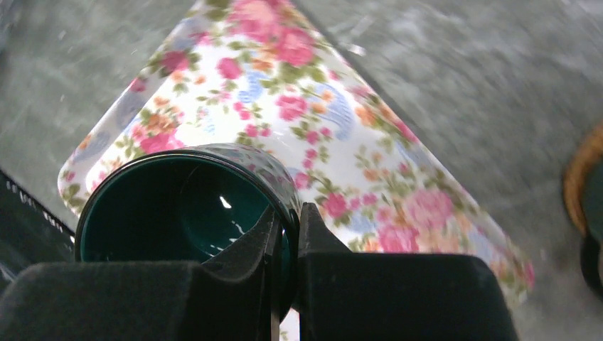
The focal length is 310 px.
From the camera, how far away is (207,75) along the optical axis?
0.214 metres

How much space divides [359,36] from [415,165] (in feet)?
0.315

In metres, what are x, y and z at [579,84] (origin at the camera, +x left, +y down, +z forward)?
(-0.180, -0.056, 0.202)

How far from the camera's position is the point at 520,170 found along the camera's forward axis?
0.216m

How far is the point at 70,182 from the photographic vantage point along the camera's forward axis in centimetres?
22.8

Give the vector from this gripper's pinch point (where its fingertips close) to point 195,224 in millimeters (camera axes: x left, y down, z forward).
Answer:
(58, 13, 25)

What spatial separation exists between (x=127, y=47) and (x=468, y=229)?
0.278m

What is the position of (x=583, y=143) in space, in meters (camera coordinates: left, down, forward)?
(-0.189, -0.018, 0.209)

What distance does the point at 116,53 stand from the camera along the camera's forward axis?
0.219 m

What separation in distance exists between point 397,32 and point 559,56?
0.107 meters

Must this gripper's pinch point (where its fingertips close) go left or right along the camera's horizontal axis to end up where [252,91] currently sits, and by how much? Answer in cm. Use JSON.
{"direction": "left", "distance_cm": 3.2}

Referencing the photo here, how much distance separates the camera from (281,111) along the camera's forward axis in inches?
8.47

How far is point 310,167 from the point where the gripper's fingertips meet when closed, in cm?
7.5

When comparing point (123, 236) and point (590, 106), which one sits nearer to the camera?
point (123, 236)

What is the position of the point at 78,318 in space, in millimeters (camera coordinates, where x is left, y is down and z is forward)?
(23, 15, 31)

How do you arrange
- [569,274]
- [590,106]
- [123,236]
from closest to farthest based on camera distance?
[123,236]
[590,106]
[569,274]

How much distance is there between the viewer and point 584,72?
0.200m

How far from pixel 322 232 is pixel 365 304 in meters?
0.069

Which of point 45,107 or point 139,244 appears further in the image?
point 45,107

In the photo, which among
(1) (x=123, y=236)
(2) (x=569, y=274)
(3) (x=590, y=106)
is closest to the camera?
(1) (x=123, y=236)

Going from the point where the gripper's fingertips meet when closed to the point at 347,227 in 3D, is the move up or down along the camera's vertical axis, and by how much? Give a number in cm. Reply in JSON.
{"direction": "down", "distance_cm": 2.5}

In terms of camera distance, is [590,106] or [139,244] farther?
[590,106]

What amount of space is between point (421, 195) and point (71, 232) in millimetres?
277

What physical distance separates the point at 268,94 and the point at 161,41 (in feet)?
0.276

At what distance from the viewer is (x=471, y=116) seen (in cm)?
21.1

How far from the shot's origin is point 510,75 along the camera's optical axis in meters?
0.204

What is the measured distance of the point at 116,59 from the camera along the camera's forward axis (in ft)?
0.720
